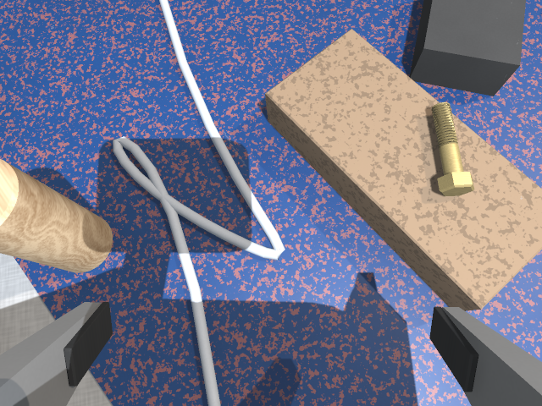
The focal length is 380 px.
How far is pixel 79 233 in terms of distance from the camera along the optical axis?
16.5 cm

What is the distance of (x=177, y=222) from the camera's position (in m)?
0.193

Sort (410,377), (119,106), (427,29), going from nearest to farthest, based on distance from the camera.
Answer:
(410,377) → (427,29) → (119,106)

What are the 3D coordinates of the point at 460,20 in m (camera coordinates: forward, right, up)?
(0.197, 0.097, 0.094)

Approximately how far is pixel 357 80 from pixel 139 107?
124 millimetres

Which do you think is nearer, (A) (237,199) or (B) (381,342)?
(B) (381,342)

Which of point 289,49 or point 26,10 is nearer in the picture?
point 289,49

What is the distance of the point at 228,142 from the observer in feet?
0.691

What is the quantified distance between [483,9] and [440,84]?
40mm

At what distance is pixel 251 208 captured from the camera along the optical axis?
194 millimetres

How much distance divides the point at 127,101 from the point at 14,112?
67mm

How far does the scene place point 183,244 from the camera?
0.189 meters

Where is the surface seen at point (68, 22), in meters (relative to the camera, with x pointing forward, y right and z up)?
(0.244, -0.130, 0.115)

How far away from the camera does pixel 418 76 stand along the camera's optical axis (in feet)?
0.696

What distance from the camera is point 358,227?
0.192m

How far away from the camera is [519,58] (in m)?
0.188

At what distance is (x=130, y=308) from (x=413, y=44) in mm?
213
